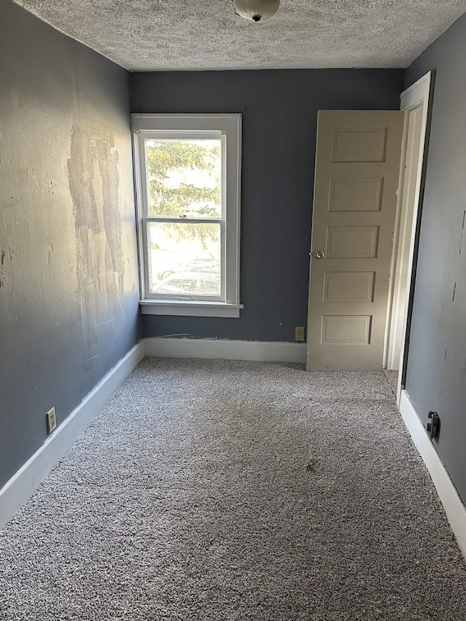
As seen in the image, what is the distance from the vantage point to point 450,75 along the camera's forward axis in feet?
7.73

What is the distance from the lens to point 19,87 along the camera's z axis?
2.14 metres

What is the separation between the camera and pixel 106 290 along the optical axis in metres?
3.27

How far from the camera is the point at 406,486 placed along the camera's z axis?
239 centimetres

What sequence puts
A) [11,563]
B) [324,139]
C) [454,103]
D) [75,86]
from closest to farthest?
[11,563]
[454,103]
[75,86]
[324,139]

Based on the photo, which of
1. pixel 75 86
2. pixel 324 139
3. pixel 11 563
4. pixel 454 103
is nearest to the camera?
pixel 11 563

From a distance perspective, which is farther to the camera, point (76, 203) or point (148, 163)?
point (148, 163)

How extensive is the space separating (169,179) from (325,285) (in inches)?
60.5

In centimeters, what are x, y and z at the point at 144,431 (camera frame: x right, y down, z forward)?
(-55, 76, 294)

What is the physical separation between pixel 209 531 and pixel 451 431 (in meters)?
1.23

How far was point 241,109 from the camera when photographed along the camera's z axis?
11.8 ft

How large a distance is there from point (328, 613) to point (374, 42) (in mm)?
2920

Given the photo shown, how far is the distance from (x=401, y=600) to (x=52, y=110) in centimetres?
275

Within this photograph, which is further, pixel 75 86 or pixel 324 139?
pixel 324 139

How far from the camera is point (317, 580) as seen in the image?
185cm

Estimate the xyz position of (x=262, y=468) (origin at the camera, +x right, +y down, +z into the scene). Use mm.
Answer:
(161, 866, 2574)

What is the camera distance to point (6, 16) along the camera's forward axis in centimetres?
202

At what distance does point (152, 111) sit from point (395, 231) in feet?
7.05

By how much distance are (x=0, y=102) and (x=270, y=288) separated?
96.4 inches

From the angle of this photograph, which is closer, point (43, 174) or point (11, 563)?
point (11, 563)

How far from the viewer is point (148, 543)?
6.67 ft

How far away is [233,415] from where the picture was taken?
3.15m

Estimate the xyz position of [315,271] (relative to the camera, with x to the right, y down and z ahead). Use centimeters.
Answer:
(65, -31, 366)
